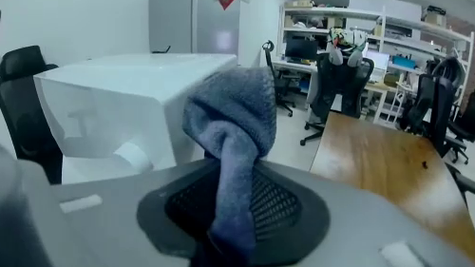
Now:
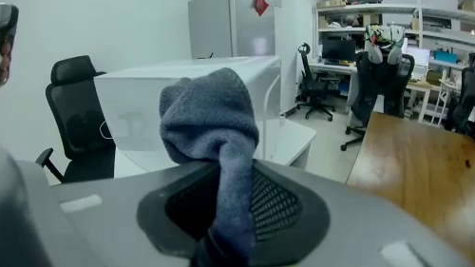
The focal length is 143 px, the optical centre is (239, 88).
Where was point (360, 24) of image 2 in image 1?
[324, 26]
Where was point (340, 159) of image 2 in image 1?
[300, 154]
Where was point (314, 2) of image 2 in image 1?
[282, 1]
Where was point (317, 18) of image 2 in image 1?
[284, 17]
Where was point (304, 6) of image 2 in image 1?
[272, 3]
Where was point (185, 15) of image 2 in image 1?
[146, 3]
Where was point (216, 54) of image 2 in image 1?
[173, 48]
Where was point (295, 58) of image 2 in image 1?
[259, 55]
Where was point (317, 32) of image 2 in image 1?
[282, 31]
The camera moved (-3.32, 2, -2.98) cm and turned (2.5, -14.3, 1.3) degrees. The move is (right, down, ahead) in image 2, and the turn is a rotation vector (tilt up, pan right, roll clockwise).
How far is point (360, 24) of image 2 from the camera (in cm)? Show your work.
In image 1: (324, 26)
Lens distortion: too large to triangulate
Estimated depth ≈ 240.6 cm
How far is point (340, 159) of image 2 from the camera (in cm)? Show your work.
In image 1: (300, 154)
Lens distortion: too large to triangulate
Estimated depth ≈ 116.9 cm
